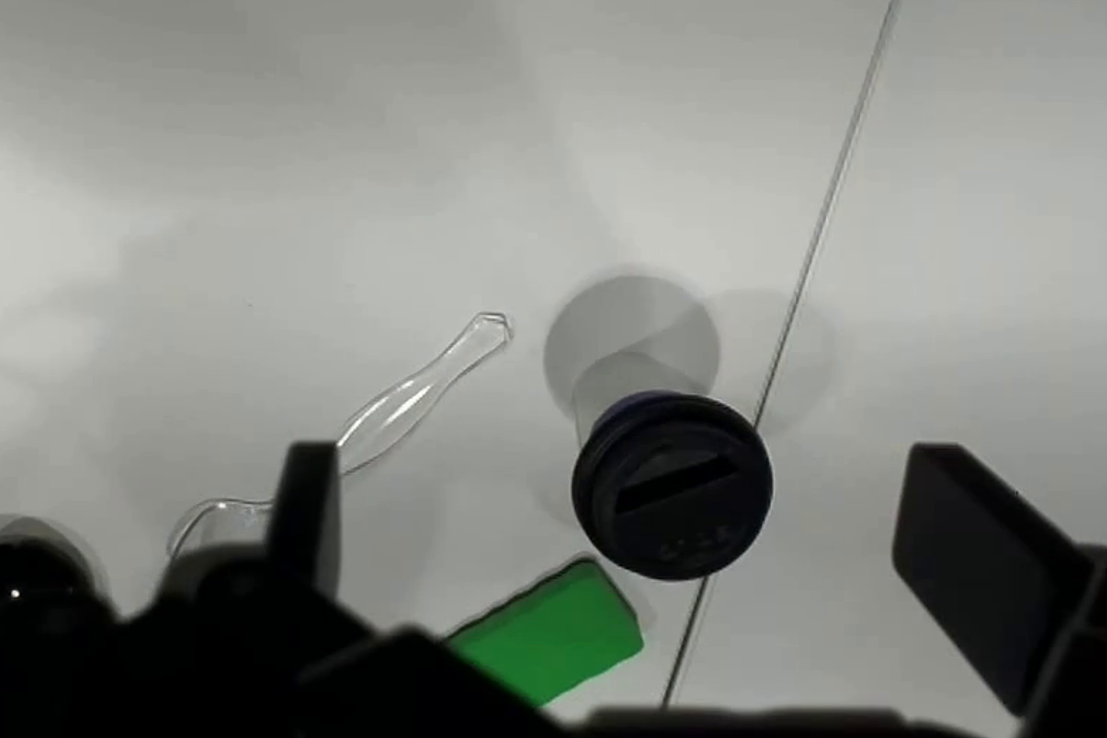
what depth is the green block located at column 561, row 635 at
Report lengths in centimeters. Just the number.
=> 53.3
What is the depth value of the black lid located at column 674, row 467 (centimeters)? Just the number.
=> 40.1
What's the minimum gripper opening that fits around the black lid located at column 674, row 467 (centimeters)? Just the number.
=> 7.6
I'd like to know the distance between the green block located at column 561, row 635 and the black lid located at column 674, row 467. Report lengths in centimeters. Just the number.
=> 16.6
